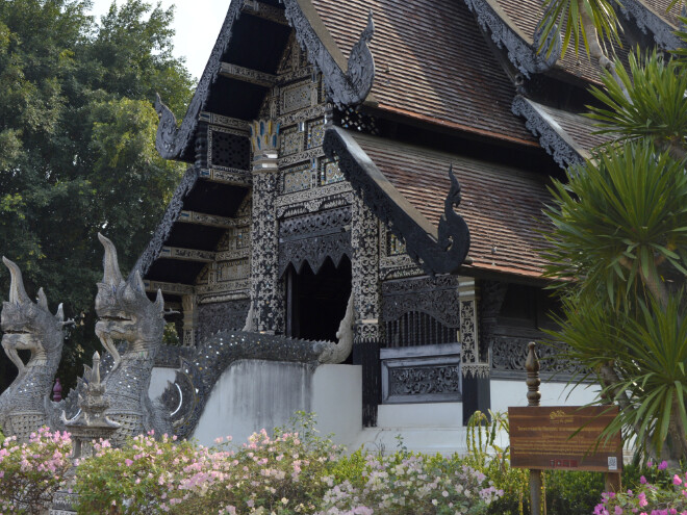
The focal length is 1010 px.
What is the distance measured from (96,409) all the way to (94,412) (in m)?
0.04

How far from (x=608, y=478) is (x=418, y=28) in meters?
8.49

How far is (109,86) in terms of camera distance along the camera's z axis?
100ft

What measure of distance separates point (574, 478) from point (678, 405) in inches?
93.9

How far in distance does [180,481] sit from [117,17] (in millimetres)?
26993

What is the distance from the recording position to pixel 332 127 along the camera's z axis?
11.8m

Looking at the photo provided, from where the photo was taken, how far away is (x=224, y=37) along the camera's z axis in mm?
13578

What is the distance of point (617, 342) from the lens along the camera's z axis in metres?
6.88

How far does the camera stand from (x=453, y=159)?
12.8 m

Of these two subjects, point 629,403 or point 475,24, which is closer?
point 629,403

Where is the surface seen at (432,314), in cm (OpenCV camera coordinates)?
(102, 66, 1169)

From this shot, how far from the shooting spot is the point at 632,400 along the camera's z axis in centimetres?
700

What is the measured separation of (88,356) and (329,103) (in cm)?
1913

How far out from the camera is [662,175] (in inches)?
265

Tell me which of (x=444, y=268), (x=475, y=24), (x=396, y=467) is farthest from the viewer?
(x=475, y=24)

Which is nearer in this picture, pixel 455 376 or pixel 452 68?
pixel 455 376

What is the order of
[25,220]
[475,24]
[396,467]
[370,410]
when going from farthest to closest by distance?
[25,220], [475,24], [370,410], [396,467]

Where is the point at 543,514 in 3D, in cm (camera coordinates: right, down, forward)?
(149, 191, 760)

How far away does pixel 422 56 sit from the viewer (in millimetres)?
13374

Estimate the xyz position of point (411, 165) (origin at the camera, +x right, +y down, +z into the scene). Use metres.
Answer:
(0.81, -1.09, 12.00)

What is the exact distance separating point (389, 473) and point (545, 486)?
2.28 meters

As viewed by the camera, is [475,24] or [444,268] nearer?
[444,268]

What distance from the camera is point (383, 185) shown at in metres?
11.0
